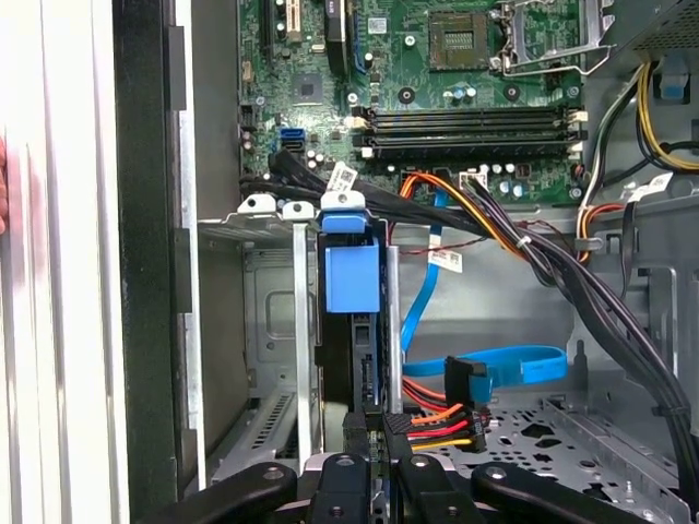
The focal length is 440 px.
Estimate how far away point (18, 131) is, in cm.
33.8
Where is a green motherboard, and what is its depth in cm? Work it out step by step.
Pixel: (418, 84)
Endpoints: (240, 99), (580, 103)
Span in the image = √((580 - 240)² + (103 - 99)²) = 340 px
Actual span ≈ 24.3 cm
Depth = focal length × actual span / span in the image = 440 × 24.3 / 340 = 31.4 cm
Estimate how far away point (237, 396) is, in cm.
28.8
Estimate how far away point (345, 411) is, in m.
0.178
